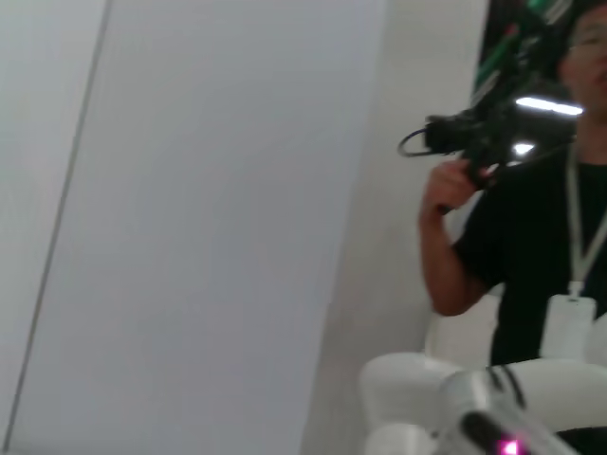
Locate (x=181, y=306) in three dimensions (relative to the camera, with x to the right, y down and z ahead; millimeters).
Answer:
(-155, 103, 776)

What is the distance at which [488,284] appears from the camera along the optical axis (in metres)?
1.045

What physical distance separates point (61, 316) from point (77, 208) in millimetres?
143

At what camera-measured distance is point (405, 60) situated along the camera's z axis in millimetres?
1701

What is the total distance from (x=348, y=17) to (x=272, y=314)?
437 millimetres

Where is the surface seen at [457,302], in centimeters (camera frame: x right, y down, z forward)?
(29.0, 13.1, 104.8)

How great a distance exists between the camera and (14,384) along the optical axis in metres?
0.752

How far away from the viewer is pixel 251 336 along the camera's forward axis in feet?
2.568

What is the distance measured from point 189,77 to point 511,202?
57.6 centimetres

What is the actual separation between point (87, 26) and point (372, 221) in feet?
3.443

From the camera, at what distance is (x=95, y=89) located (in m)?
0.783

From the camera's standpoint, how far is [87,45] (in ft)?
2.544

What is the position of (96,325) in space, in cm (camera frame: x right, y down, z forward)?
(-26.4, 12.6, 76.5)

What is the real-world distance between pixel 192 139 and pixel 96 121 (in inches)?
5.03

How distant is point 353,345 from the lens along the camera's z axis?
1621 millimetres

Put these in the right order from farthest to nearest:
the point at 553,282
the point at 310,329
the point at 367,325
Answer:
the point at 367,325, the point at 553,282, the point at 310,329

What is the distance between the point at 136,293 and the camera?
30.38 inches

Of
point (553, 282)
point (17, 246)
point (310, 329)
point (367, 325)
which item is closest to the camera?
point (17, 246)

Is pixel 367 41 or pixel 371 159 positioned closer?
pixel 367 41

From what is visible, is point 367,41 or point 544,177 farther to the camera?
point 544,177

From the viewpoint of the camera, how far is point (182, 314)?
77.6 centimetres

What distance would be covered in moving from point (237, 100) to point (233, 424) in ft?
1.446

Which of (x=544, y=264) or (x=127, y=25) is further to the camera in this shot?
(x=544, y=264)
